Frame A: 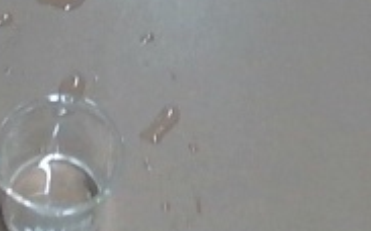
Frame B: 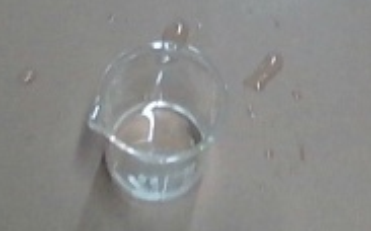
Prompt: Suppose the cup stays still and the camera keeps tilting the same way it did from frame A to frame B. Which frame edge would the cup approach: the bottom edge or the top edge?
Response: The top edge

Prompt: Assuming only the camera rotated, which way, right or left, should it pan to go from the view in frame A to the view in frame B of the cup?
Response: Left

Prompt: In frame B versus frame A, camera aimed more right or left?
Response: Left

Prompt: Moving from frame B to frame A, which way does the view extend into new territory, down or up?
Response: Up

